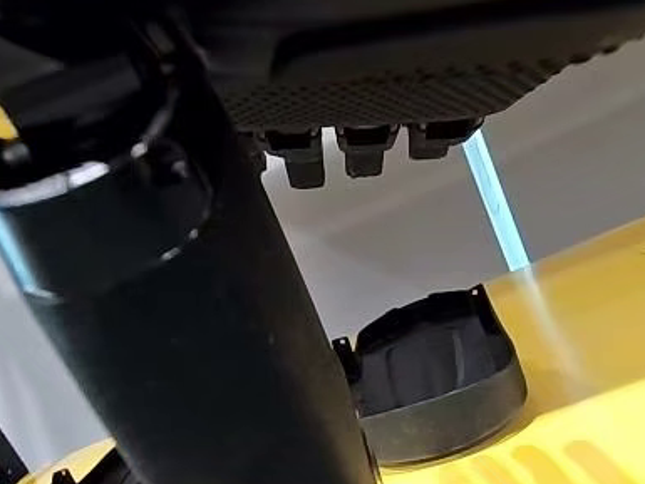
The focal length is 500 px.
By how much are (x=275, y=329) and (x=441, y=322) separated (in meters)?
0.458

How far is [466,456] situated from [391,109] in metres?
0.262

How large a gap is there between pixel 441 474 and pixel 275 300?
259 mm

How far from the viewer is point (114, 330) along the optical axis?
54 millimetres

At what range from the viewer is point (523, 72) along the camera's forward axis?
6.6 centimetres

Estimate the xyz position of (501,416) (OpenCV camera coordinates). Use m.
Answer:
(0.103, 0.099, 0.281)

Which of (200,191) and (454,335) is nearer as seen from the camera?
(200,191)

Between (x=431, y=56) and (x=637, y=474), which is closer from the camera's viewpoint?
(x=431, y=56)

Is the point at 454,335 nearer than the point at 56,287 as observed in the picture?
No

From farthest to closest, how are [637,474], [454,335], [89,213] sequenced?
[454,335], [637,474], [89,213]

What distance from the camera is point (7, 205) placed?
0.166 ft

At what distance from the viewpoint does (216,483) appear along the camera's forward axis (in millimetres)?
62

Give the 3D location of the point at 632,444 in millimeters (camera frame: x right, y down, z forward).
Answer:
(151, 98, 236)

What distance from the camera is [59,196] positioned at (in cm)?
5.0

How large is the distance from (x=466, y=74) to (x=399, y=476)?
277 mm

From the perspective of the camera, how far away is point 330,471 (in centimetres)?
6.6

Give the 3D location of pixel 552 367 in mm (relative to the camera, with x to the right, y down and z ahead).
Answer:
(158, 86, 341)

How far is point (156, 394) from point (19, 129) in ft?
0.103

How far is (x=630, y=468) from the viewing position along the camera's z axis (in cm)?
22.2

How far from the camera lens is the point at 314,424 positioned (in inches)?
2.50

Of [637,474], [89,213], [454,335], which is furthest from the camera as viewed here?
[454,335]

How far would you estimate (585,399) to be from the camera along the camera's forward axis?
287 mm

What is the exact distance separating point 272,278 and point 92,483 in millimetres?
518
